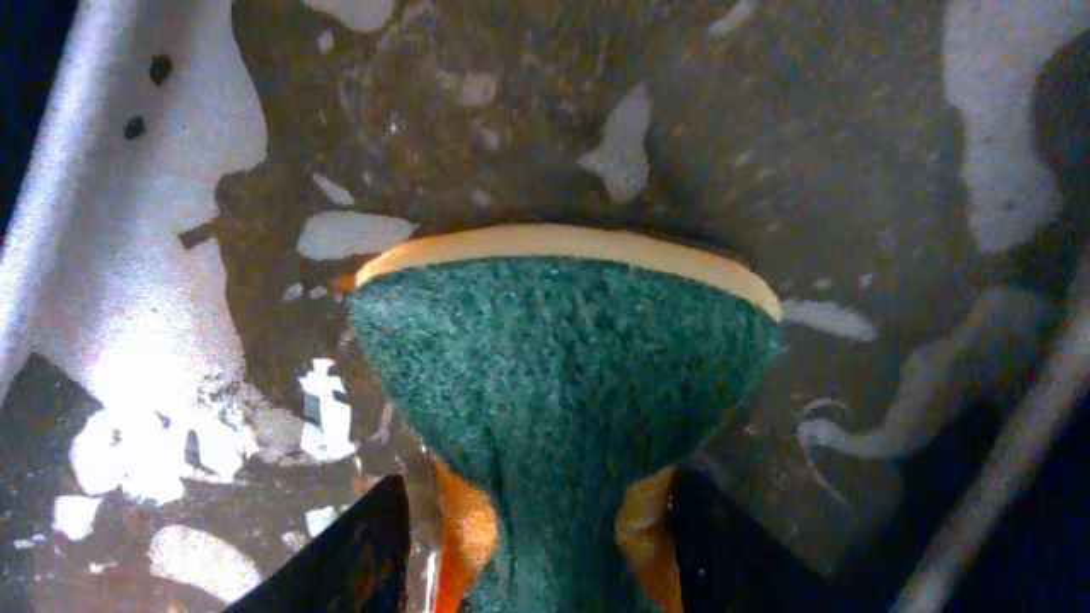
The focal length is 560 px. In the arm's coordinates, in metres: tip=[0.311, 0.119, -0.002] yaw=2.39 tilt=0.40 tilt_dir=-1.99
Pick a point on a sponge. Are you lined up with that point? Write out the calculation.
Sponge: pixel (569, 343)
Where the gripper would land: (544, 503)
Offset right in the picture ~ 0.006 m
Offset up in the picture ~ 0.030 m
Picture right, in the arm's axes = (cos(yaw), sin(yaw)) = (cos(2.39), sin(2.39)) = (-0.731, 0.683)
Picture up, in the arm's axes = (-sin(yaw), cos(yaw)) = (-0.683, -0.731)
Move = offset right * picture right + offset up * picture up = 0.006 * (-0.731, 0.683) + 0.030 * (-0.683, -0.731) = (-0.025, -0.018) m
New position = tip + move = (0.311, 0.119) + (-0.025, -0.018) = (0.286, 0.101) m
Distance to move = sqrt((-0.025)**2 + (-0.018)**2) = 0.031 m
Lined up (within 0.02 m)? 0.031 >= 0.02, so no
